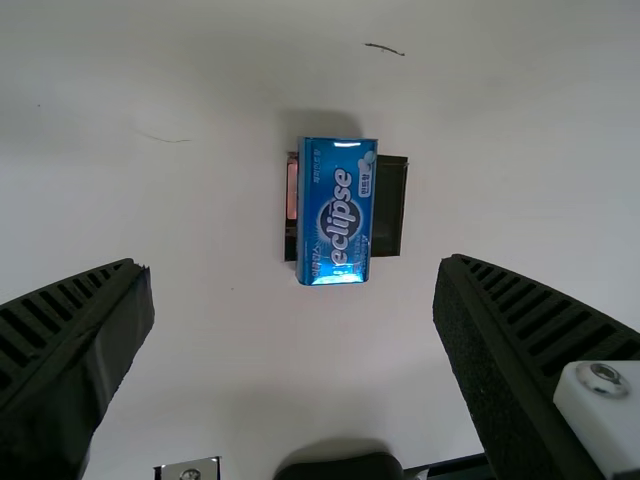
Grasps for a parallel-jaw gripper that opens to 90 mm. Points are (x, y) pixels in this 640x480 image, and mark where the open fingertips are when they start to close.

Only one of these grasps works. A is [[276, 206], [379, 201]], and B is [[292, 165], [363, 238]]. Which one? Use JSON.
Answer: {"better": "A", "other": "too_narrow"}

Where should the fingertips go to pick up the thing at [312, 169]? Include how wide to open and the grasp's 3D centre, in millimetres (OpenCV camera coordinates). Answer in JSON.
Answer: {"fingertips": [[274, 209], [380, 209]], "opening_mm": 60, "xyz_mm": [5, -13, 214]}

